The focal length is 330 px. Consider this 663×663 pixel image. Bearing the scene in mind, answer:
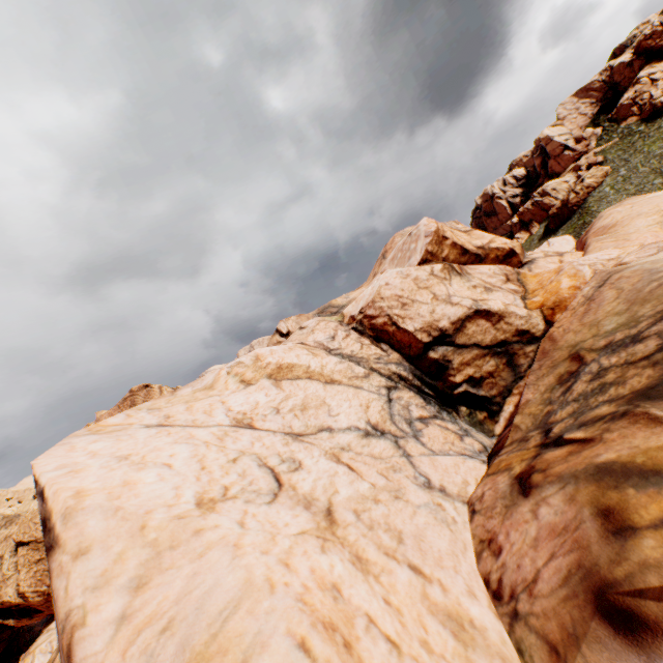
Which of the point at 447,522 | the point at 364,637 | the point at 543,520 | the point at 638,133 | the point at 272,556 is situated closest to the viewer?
the point at 364,637

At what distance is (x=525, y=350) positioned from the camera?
14000 millimetres

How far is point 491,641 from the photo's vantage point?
5.10 m

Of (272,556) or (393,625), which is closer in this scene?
(393,625)

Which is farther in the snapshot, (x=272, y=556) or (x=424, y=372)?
(x=424, y=372)

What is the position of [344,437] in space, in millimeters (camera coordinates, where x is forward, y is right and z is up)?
(11062, 432, -3543)

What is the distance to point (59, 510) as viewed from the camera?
5.93 meters

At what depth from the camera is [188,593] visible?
193 inches

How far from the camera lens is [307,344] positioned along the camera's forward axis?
1606 centimetres

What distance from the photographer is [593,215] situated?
167 feet

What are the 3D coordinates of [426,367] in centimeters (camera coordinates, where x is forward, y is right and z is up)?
(1536, 439, -166)

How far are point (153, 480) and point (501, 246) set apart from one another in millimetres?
20797

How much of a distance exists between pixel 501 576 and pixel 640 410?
13.2 feet

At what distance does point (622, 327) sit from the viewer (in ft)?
28.9

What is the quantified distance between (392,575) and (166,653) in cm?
371

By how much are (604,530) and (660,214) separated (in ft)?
69.5

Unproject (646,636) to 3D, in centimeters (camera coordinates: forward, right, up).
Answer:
(400, 381, -368)

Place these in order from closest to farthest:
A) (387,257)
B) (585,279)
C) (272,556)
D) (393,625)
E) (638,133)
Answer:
1. (393,625)
2. (272,556)
3. (585,279)
4. (387,257)
5. (638,133)

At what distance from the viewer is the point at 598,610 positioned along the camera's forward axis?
430 cm

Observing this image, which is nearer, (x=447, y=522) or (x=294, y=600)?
(x=294, y=600)

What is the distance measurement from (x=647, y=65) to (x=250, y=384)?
288 feet

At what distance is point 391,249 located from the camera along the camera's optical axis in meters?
26.4

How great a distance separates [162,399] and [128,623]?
7918 millimetres
